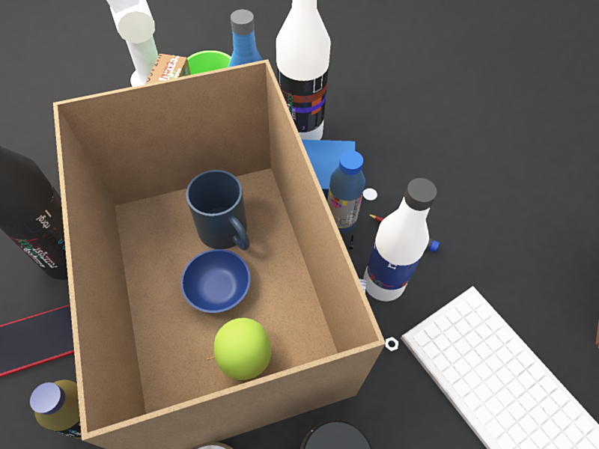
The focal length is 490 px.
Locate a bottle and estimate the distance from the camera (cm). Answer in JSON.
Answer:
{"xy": [400, 242], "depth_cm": 55.3}

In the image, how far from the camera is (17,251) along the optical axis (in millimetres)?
712

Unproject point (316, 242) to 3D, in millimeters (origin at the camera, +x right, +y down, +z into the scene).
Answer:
(20, 22, 590)

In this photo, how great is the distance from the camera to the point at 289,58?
665mm

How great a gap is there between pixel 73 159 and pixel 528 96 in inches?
30.45

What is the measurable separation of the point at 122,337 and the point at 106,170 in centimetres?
24.0

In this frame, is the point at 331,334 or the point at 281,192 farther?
the point at 281,192

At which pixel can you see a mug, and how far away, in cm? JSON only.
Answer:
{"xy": [218, 199], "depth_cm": 73.1}

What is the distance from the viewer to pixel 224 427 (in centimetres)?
52.6

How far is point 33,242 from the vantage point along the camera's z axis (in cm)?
59.6

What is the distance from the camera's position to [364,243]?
730 mm

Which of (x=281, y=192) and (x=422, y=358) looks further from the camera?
(x=281, y=192)

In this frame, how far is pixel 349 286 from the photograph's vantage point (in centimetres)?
48.5

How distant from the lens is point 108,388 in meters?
0.473

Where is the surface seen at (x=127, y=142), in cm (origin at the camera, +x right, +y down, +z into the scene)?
(-23.0, -11.0, 64.9)

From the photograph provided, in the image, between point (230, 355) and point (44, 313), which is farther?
point (44, 313)

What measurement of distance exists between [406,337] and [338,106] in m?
0.433

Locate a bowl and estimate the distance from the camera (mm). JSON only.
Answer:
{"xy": [215, 280], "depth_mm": 686}

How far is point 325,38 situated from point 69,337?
526mm

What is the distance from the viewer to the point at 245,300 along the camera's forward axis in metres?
0.677
